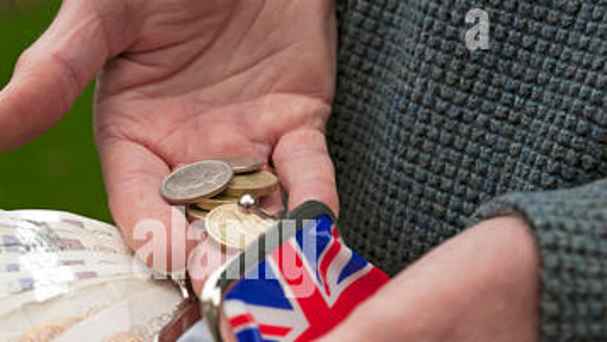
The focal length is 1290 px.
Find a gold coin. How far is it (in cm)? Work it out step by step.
Location: (235, 227)
Edges: (206, 223), (272, 225)
Apparent size = √((272 − 206)² + (225 − 223)²) = 66 px
True size ≈ 2.2 cm
Depth = focal length × true size / apparent size = 1290 × 2.2 / 66 = 43.0 cm
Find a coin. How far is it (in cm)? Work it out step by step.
Location: (196, 181)
Edges: (162, 193), (232, 169)
Apparent size = √((232 − 162)² + (193 − 169)²) = 74 px
True size ≈ 2.6 cm
Depth = focal length × true size / apparent size = 1290 × 2.6 / 74 = 45.3 cm
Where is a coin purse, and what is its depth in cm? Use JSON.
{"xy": [274, 324], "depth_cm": 37.5}
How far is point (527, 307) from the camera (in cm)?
33.7
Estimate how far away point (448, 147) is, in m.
0.43
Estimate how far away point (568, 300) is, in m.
0.33
